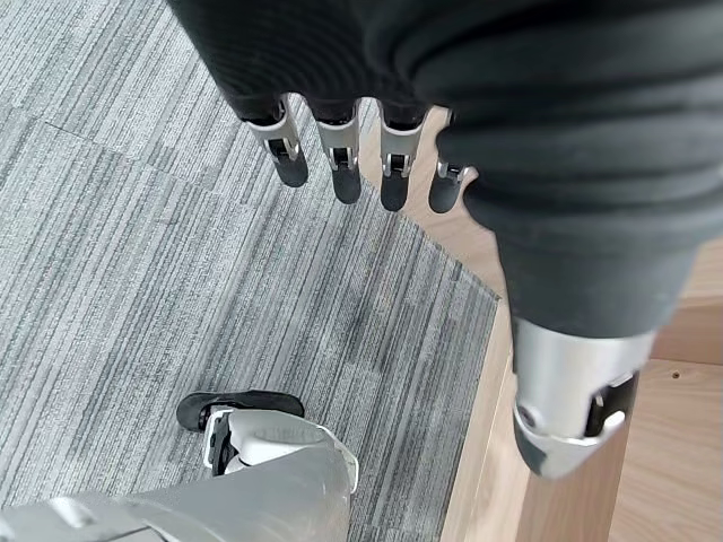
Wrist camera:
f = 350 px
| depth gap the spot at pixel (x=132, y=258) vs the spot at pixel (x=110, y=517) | 41.2 cm. |
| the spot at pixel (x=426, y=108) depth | 12.5 cm. |
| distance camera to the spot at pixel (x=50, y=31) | 49.8 cm. |
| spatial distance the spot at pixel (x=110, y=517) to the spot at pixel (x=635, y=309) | 14.7 cm. |
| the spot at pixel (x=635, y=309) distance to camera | 5.7 cm. |
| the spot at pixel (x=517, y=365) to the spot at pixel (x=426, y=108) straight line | 9.5 cm. |
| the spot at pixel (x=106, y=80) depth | 51.8 cm. |
